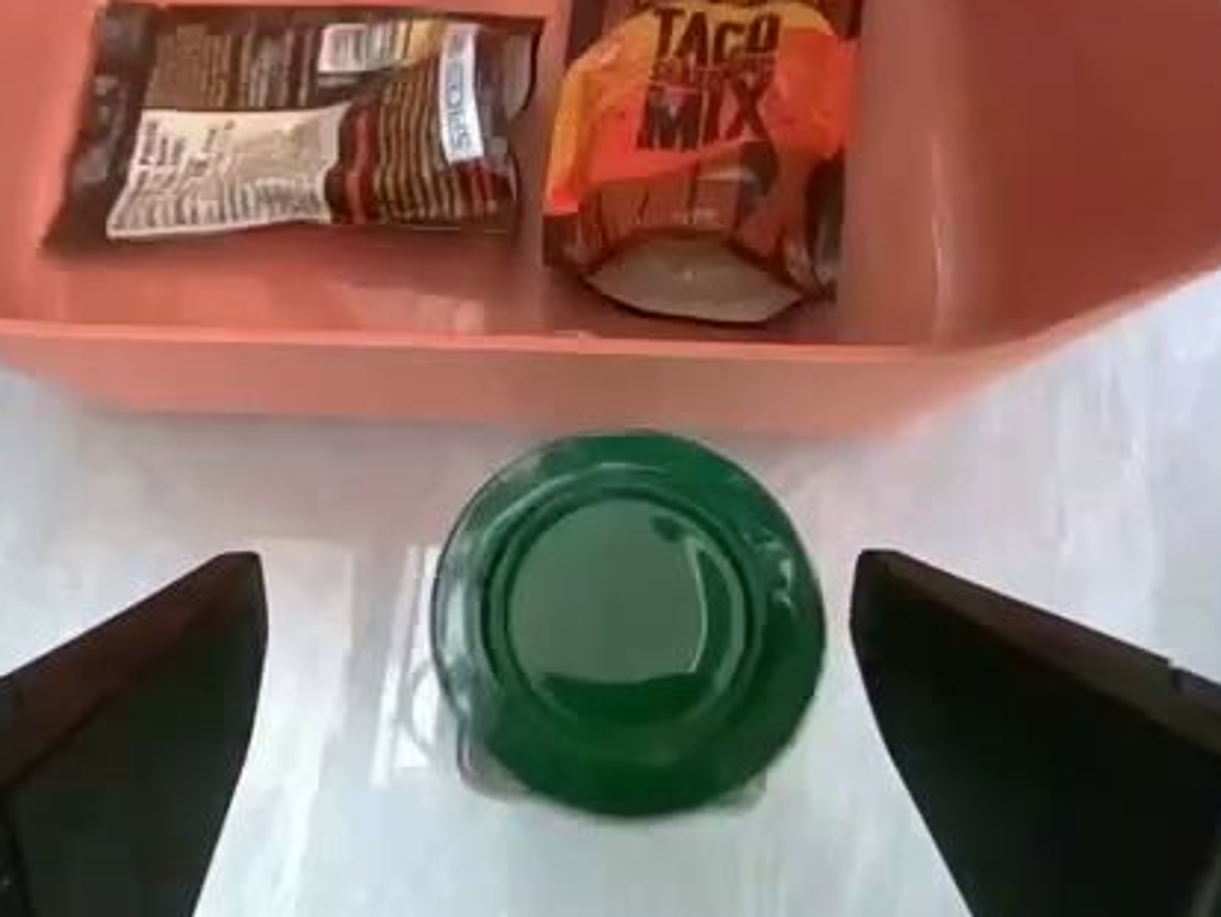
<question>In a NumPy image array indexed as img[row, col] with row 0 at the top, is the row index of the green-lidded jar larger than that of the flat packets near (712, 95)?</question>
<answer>Yes</answer>
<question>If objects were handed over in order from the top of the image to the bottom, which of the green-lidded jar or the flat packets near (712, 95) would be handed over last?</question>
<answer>The green-lidded jar</answer>
